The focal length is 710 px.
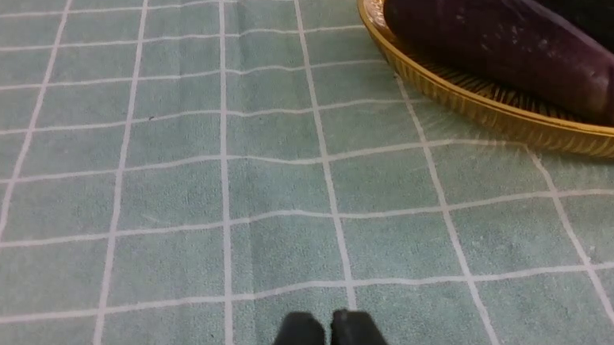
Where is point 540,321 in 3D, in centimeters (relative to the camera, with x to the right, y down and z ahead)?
(8.4, 5.4, 25.7)

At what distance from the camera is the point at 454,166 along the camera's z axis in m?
0.32

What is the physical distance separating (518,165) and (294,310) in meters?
0.13

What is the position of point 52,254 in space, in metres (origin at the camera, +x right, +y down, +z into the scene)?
(-0.102, 0.033, 0.289)

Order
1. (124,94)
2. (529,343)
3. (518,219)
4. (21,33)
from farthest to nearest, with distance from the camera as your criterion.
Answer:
1. (21,33)
2. (124,94)
3. (518,219)
4. (529,343)

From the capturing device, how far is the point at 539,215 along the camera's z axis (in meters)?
0.30

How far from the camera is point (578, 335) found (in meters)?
0.25

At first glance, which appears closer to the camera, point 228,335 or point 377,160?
point 228,335

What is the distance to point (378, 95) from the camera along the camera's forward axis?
364 mm

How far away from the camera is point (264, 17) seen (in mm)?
425

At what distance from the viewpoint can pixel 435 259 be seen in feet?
0.92

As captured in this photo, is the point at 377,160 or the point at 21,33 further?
the point at 21,33

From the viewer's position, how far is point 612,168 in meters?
0.32

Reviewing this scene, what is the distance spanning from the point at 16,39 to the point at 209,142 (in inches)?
6.16

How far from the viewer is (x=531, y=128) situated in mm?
301

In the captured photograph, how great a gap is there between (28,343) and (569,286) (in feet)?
0.65

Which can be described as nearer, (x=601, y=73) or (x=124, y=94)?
(x=601, y=73)

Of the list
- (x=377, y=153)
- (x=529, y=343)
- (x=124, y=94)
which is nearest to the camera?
(x=529, y=343)

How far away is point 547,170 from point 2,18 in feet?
1.06

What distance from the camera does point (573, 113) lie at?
339 millimetres

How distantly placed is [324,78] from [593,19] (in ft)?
0.45

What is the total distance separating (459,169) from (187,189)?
12.1 cm

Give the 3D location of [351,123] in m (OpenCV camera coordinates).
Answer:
(0.021, -0.024, 0.347)
